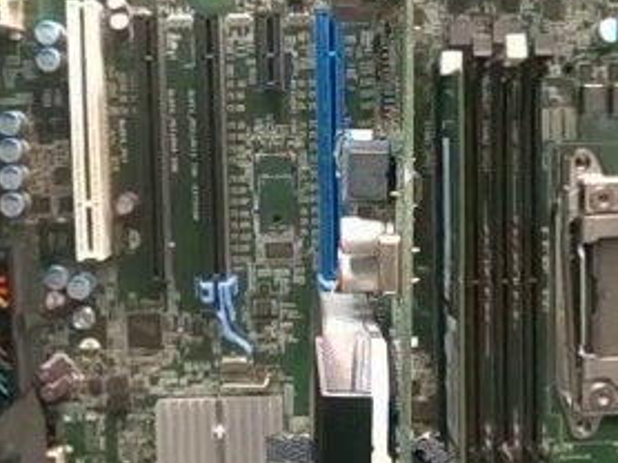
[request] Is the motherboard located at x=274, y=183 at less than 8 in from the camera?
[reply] no
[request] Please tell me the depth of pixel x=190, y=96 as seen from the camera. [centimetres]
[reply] around 29.8 cm
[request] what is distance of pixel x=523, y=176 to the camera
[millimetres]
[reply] around 301 mm
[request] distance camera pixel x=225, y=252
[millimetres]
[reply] around 304 mm
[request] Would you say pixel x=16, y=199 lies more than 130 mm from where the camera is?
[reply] yes
